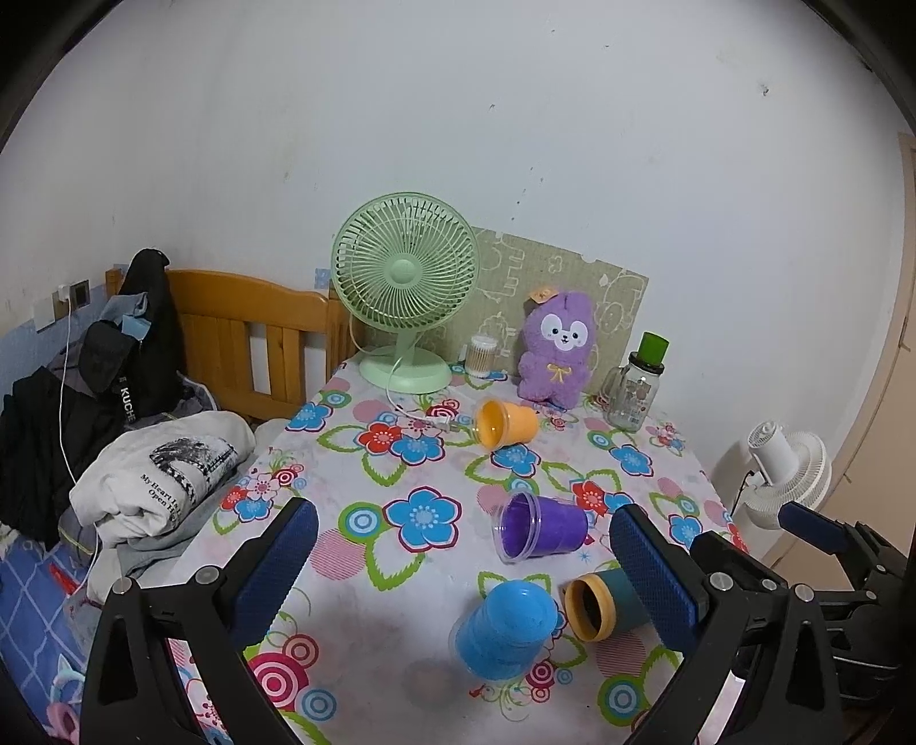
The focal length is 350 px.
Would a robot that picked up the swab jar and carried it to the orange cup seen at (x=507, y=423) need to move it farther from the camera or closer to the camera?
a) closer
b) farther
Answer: a
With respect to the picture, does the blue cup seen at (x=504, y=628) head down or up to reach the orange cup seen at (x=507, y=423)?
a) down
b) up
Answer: b
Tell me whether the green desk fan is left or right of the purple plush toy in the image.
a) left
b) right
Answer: a
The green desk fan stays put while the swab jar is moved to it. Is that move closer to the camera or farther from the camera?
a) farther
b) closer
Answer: b
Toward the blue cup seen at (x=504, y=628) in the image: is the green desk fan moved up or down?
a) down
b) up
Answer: a
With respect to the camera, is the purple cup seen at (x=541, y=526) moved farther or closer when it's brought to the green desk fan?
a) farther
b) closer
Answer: a
